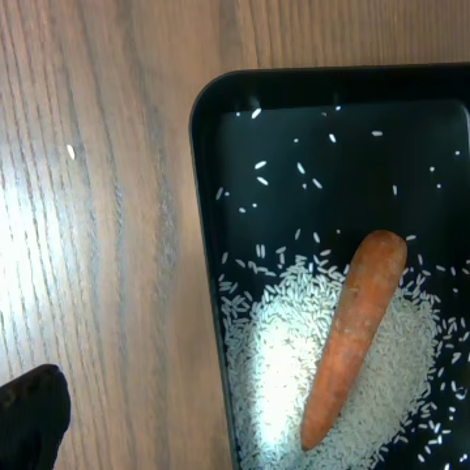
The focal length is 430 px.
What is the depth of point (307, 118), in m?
0.23
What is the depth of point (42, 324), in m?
0.21
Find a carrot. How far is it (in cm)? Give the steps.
Pixel: (379, 263)
Endpoints: (330, 334), (367, 348)
Span in the image = √((367 - 330)² + (348 - 334)²) = 40 px
Actual span ≈ 2.1 cm
Distance = focal length · actual span / span in the image = 430 · 2.1 / 40 = 22.6 cm
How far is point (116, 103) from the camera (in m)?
0.21
